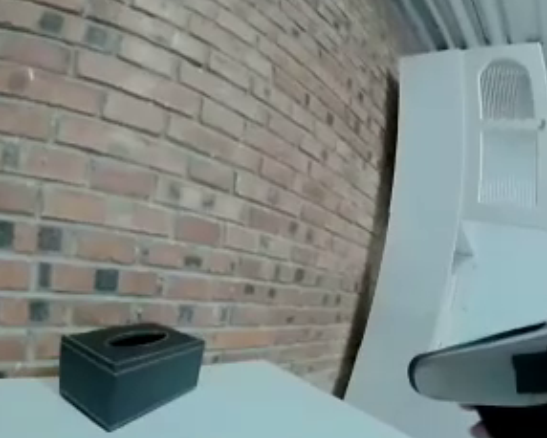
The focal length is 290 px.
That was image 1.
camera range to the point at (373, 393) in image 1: 93.1 cm
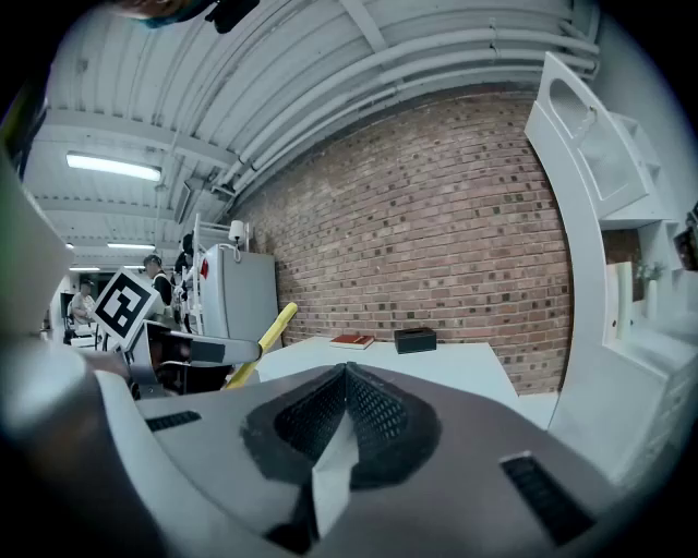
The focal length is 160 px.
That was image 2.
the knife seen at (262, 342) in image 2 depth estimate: 18.8 cm
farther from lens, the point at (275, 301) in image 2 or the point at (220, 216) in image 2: the point at (220, 216) in image 2
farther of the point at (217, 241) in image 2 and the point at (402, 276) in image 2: the point at (217, 241) in image 2
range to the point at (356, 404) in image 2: 8.8 cm
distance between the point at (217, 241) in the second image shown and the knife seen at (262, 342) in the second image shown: 207.9 cm
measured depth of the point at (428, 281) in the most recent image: 86.9 cm
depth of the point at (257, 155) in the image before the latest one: 68.0 cm
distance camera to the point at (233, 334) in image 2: 101.0 cm
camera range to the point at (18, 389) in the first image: 25.0 cm
